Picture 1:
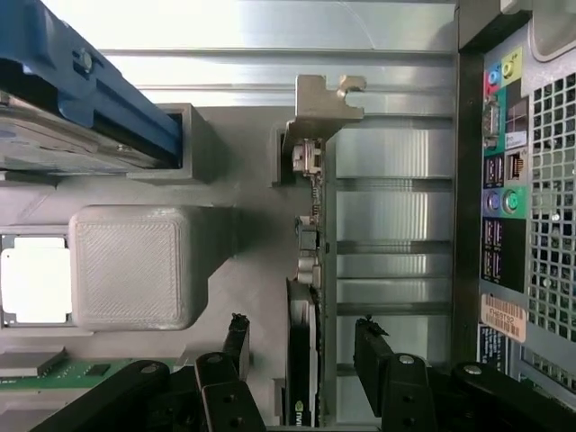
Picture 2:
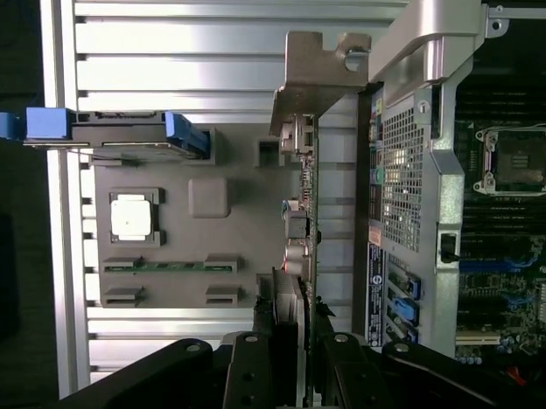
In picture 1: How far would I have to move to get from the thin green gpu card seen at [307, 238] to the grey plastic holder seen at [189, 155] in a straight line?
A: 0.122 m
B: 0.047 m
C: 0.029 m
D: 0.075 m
D
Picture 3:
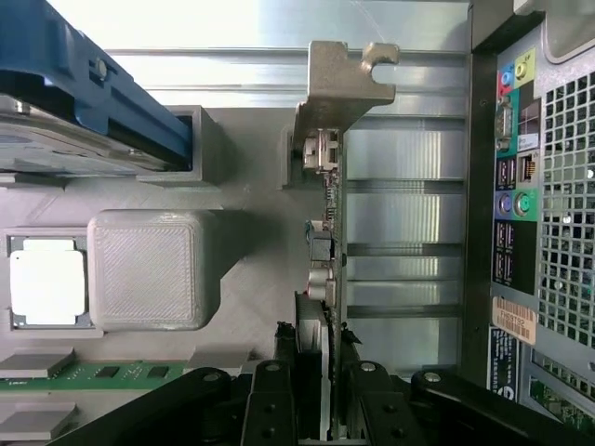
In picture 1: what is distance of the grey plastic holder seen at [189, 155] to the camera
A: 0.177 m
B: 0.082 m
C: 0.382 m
A
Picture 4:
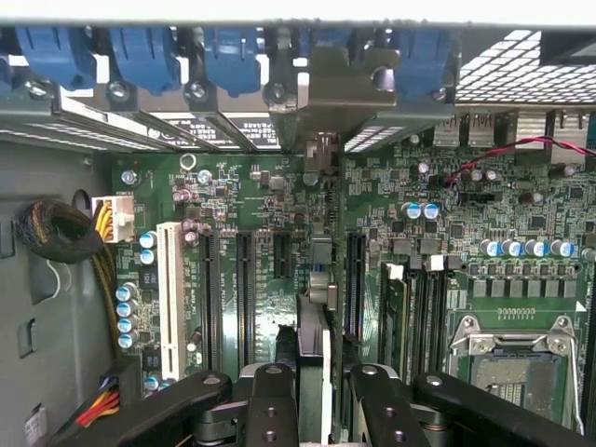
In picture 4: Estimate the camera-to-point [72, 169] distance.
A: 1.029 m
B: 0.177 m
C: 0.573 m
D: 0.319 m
B
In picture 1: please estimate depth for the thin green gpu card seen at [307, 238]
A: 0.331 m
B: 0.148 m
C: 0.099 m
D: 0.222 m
B
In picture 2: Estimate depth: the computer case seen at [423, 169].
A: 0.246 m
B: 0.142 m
A
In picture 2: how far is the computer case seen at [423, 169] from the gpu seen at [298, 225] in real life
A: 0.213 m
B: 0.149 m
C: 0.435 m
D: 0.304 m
B
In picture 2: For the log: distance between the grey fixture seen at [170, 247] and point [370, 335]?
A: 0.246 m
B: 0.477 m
A
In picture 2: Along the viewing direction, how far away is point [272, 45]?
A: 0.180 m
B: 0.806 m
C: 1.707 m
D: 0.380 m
D
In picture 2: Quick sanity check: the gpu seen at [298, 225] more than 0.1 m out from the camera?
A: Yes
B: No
A
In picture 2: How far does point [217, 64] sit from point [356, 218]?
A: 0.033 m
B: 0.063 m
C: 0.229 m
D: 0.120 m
C
